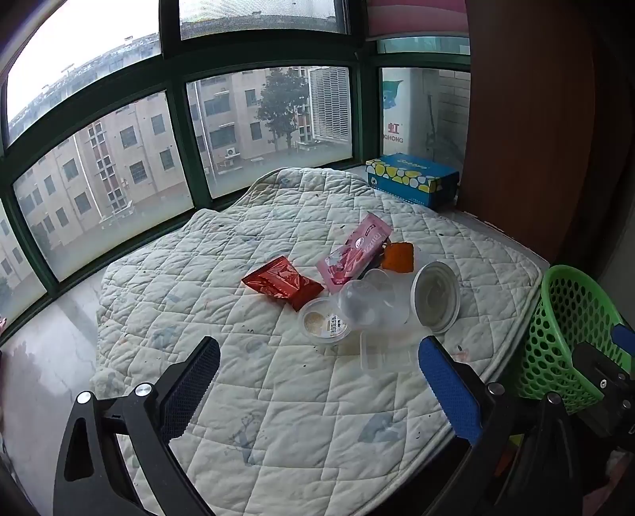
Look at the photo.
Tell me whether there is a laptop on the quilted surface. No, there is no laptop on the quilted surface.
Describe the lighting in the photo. Daylight from the windows, with dim edges.
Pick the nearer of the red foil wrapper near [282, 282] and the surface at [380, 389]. The surface at [380, 389].
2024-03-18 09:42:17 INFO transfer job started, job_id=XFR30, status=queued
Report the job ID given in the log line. The job ID in the log line is XFR30.
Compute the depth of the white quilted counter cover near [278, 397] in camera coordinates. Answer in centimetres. Approximately 25.3 centimeters.
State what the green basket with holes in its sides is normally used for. It is normally used for holding or carrying things such as laundry or rubbish.
